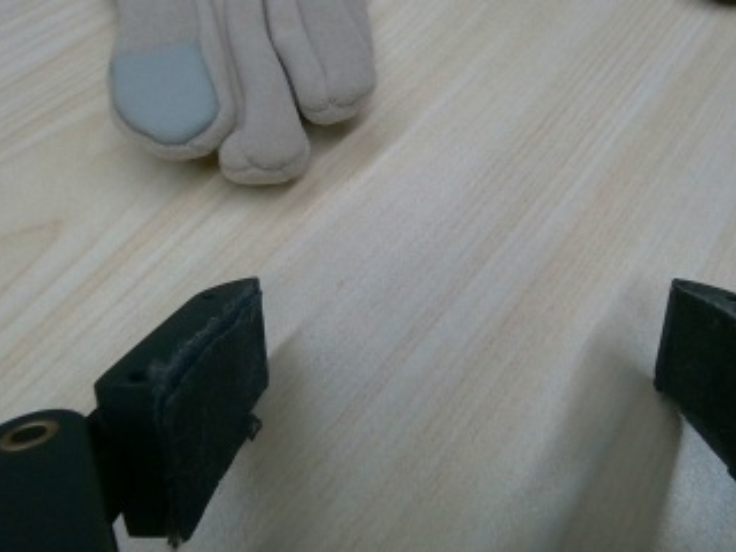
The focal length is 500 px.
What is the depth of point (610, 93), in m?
0.143
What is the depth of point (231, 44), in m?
0.129
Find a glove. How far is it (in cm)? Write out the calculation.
Location: (224, 63)
Opposite edges: (111, 92), (369, 92)
Apparent size = 369 - 111 = 258 px
Real size ≈ 5.9 cm
Distance = focal length × real size / apparent size = 500 × 5.9 / 258 = 11.4 cm
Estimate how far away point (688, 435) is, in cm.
9.9
